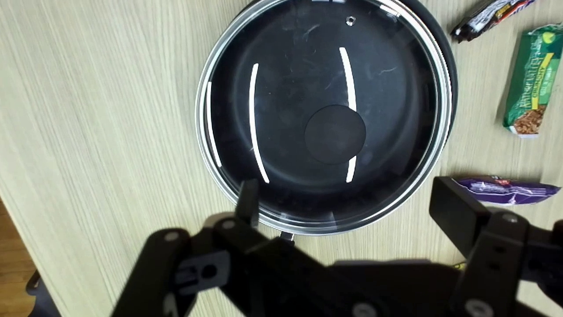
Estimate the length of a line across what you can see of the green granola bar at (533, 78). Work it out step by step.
Real span ≈ 13.2 cm
Endpoints: (519, 136), (546, 25)
Apparent span = √((546 − 519)² + (136 − 25)²) = 114 px
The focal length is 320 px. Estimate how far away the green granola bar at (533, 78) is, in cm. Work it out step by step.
Depth = focal length × real span ÷ apparent span = 320 × 13.2 ÷ 114 = 37.1 cm
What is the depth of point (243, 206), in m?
0.130
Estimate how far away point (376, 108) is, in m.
0.412
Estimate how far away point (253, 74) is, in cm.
39.3
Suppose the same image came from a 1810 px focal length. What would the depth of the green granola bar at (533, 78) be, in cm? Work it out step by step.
Depth = focal length × real span ÷ apparent span = 1810 × 13.2 ÷ 114 = 209.6 cm
